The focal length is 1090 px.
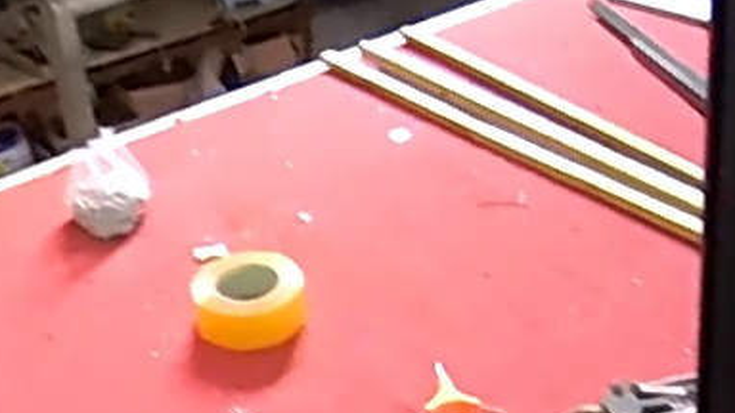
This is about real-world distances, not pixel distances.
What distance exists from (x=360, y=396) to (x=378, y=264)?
0.886ft

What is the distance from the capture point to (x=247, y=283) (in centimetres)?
128.7

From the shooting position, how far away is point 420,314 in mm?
1329

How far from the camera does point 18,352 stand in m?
1.235

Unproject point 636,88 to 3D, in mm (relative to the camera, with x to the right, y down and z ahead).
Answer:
(427, -187, 1765)

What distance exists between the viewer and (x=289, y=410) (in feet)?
3.822

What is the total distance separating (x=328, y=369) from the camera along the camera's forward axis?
4.018 ft

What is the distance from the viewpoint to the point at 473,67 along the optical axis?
1914 mm

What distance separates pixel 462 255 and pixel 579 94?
19.16 inches

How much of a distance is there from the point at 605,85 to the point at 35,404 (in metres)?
1.065

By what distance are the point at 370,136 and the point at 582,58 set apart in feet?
1.429

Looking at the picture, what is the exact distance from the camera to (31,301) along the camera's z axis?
4.440 ft

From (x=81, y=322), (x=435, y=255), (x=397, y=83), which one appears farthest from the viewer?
(x=397, y=83)

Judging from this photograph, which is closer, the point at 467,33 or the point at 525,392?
the point at 525,392

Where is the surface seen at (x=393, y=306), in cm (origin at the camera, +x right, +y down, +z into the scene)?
(3.2, 12.4, 134.3)

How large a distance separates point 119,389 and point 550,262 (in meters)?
0.567

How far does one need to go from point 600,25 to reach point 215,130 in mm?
744

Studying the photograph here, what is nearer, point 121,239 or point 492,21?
point 121,239

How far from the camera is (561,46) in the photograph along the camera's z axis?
6.423 ft

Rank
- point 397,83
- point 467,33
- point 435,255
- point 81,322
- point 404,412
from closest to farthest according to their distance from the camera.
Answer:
point 404,412
point 81,322
point 435,255
point 397,83
point 467,33

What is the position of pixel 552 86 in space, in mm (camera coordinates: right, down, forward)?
(305, -198, 1827)

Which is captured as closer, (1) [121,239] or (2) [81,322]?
(2) [81,322]

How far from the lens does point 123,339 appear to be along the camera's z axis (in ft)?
4.160
